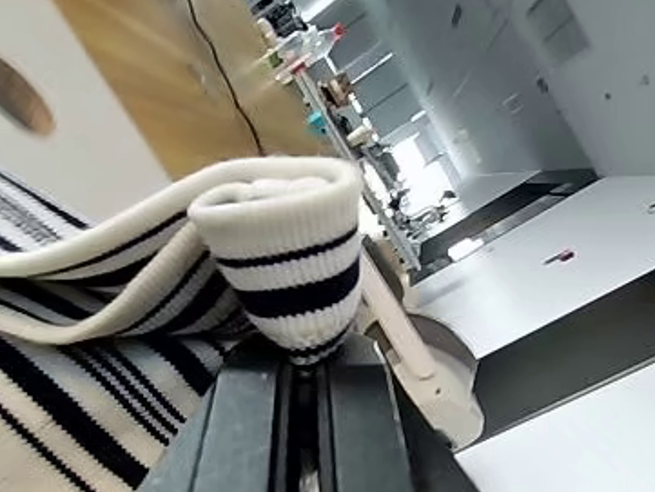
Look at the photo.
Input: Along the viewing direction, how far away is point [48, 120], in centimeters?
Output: 28 cm
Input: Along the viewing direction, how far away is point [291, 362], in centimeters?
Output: 8 cm
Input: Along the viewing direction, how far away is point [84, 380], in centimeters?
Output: 12 cm
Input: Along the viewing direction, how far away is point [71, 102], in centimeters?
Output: 32 cm
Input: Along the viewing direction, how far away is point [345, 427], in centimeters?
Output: 7 cm
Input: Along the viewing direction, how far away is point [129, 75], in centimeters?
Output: 45 cm
